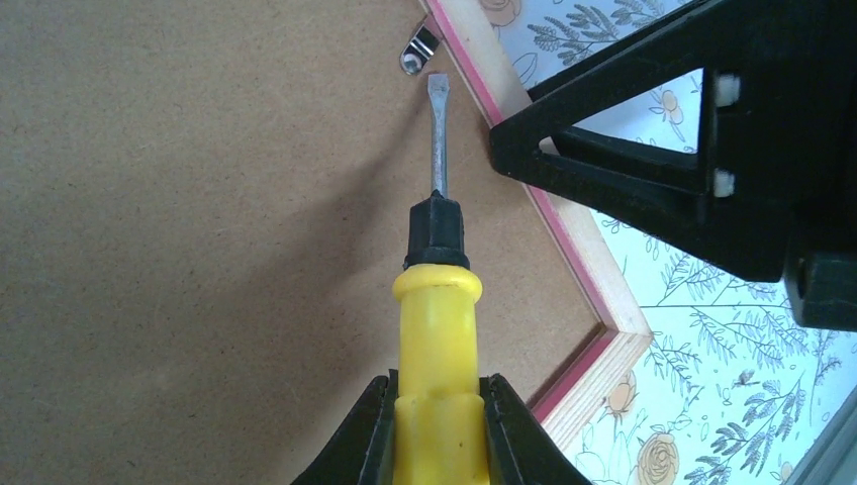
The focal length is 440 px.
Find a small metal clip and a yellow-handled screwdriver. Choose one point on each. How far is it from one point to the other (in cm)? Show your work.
Small metal clip: at (417, 53), depth: about 13.3 cm
Yellow-handled screwdriver: at (442, 445), depth: about 7.1 cm
Gap in the image plane: about 9.1 cm
Depth gap = 13.3 - 7.1 = 6.2 cm
Straight-line distance = sqrt(gap in the image plane^2 + depth gap^2) = sqrt(9.1^2 + 6.2^2) = 11.0 cm
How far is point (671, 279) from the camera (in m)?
0.196
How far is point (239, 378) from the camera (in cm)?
10.0
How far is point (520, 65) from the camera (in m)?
0.166
